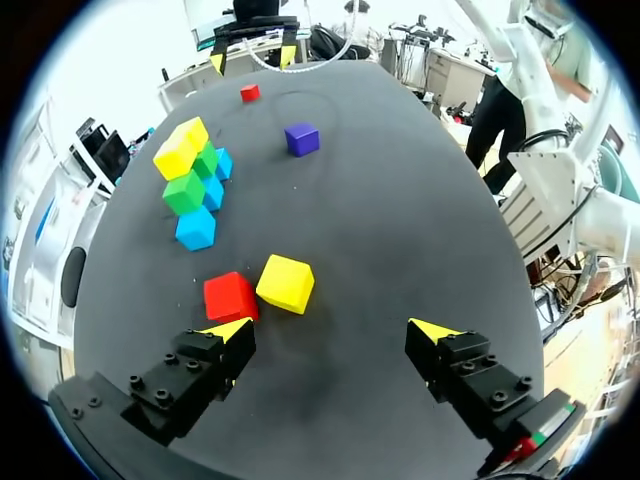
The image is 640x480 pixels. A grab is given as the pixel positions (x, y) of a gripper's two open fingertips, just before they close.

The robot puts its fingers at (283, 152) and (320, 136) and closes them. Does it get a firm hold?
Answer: Yes

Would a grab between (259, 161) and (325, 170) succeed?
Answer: No

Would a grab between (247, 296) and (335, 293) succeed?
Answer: No

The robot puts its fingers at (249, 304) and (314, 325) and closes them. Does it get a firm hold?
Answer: No

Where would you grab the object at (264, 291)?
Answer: [[278, 333], [303, 249]]

